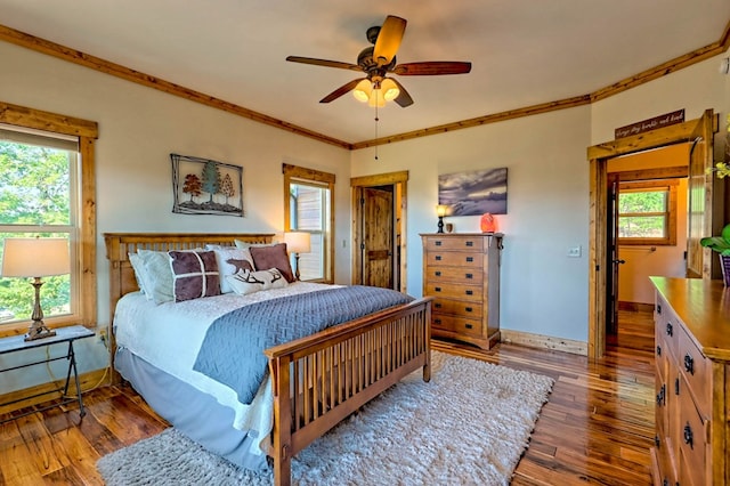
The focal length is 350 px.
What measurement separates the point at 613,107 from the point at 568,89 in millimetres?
455

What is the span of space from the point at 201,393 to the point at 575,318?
3624 mm

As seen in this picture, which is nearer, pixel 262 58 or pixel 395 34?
pixel 395 34

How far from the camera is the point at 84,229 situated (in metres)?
2.79

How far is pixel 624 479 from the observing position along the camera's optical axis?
1799mm

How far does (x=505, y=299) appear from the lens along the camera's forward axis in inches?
163

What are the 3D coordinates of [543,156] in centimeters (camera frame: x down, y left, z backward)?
(-96, -199, -386)

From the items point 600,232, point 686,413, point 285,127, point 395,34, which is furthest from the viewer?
point 285,127

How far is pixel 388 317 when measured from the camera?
244 centimetres

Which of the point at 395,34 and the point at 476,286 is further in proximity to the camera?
the point at 476,286

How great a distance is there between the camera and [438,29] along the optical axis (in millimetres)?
2377

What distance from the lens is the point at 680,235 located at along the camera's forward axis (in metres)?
5.07

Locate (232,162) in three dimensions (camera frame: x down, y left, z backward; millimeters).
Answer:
(-894, 1478, -3850)

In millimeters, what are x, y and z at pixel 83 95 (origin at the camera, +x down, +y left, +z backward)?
(-1190, 2265, -2789)

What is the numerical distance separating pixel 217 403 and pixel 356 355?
2.74 feet

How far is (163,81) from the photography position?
322 centimetres

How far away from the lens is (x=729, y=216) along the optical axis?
228cm

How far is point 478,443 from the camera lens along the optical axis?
208cm

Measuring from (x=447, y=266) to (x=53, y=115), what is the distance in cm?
383

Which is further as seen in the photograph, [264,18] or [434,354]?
[434,354]

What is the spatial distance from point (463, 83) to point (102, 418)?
3.95 meters

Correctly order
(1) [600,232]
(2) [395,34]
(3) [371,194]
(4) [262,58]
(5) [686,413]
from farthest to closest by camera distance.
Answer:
1. (3) [371,194]
2. (1) [600,232]
3. (4) [262,58]
4. (2) [395,34]
5. (5) [686,413]

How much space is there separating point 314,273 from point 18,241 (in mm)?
3289
